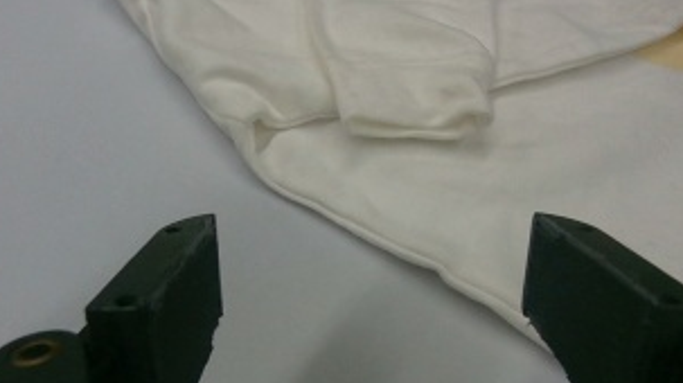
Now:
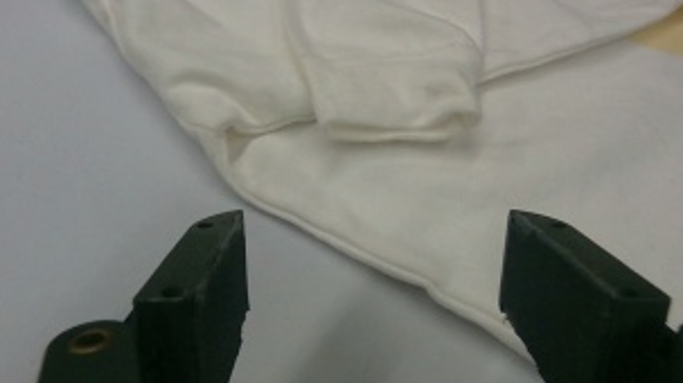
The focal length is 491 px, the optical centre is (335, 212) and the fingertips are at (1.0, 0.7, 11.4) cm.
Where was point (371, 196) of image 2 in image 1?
[388, 187]
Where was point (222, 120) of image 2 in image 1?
[250, 113]
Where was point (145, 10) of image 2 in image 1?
[181, 11]
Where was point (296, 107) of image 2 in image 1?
[320, 104]
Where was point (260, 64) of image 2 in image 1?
[287, 64]
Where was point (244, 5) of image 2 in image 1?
[272, 12]
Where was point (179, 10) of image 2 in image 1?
[212, 13]
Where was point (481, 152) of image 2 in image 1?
[491, 151]
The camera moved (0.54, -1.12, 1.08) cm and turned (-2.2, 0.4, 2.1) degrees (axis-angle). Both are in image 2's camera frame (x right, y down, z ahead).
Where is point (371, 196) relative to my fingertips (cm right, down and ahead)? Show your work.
Same point in image 1: (388, 187)
Lens distortion: small
Without the rotation = (388, 187) rotated by (2.2, -0.4, -2.1) degrees = (383, 166)
Shift in y = 166 - 196 = -30 px
Pixels from centre = 166 - 212 = -46 px
Depth = (focal length · move down - pixels from centre · move ahead) / shift = (491 · (-1.12) - (-46) · 1.08) / (-30) = (-549.92 - (-49.68)) / (-30) = -500.24 / (-30) = 16.7 cm
Right of the camera = (x - centre x) · depth / focal length = (371 - 335) · 16.7 / 491 = 1.2 cm
Down from the camera = (y - centre y) · depth / focal length = (196 - 212) · 16.7 / 491 = -0.5 cm
From the fingertips = (right, down, depth) - fingertips = (1.2, -0.5, 16.7) - (1.0, 0.7, 11.4) = (0.2, -1.2, 5.3) cm
Is that point where the fingertips would close? no
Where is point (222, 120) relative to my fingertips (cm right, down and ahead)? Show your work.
Same point in image 1: (250, 113)
Lens distortion: small
Without the rotation = (250, 113) rotated by (2.2, -0.4, -2.1) degrees = (242, 96)
Shift in y = 96 - 120 = -24 px
Pixels from centre = 96 - 212 = -116 px
Depth = (focal length · move down - pixels from centre · move ahead) / shift = (491 · (-1.12) - (-116) · 1.08) / (-24) = (-549.92 - (-125.28)) / (-24) = -424.64 / (-24) = 17.7 cm
Right of the camera = (x - centre x) · depth / focal length = (222 - 335) · 17.7 / 491 = -4.1 cm
Down from the camera = (y - centre y) · depth / focal length = (120 - 212) · 17.7 / 491 = -3.3 cm
From the fingertips = (right, down, depth) - fingertips = (-4.1, -3.3, 17.7) - (1.0, 0.7, 11.4) = (-5.1, -4.0, 6.3) cm
Is that point where the fingertips would close? no
